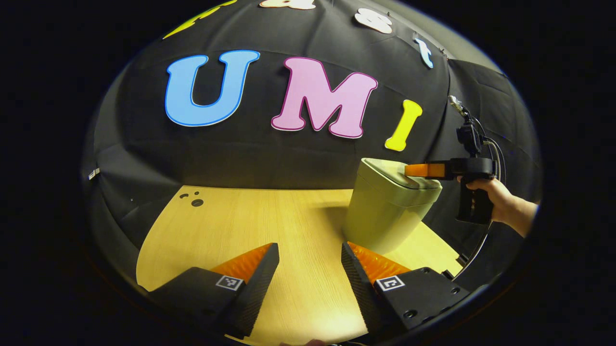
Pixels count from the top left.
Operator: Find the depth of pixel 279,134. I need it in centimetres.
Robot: 50.7 cm
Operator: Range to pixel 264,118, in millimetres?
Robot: 456 mm
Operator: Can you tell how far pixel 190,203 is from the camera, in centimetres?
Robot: 48.3 cm
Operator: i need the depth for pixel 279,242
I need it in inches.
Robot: 16.8 in
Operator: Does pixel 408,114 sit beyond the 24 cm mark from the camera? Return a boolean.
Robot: True
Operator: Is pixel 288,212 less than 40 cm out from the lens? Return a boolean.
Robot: False
